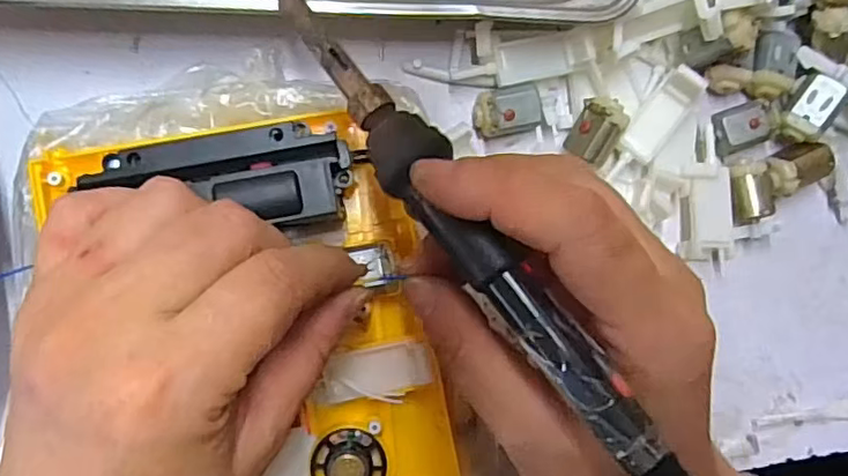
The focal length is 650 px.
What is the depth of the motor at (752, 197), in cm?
28.8
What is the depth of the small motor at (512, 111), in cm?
28.0
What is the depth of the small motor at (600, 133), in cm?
27.4
